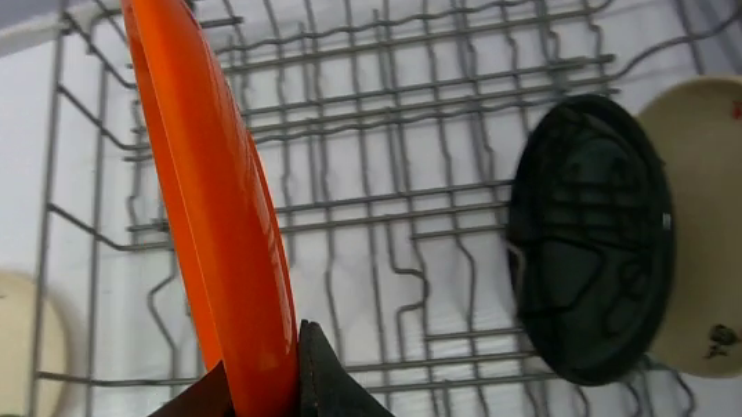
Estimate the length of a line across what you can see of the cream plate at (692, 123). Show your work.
Physical size ~ 14.8 cm
Edges: (690, 80), (690, 372)
Size in the image = 372 - 80 = 292 px
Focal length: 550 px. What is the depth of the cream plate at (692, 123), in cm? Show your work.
Depth = focal length * physical size / size in the image = 550 * 14.8 / 292 = 27.9 cm
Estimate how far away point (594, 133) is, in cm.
25.7
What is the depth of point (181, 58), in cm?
9.6
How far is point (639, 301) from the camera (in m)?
0.23
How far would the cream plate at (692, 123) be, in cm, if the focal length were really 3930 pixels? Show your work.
Depth = focal length * physical size / size in the image = 3930 * 14.8 / 292 = 199.2 cm
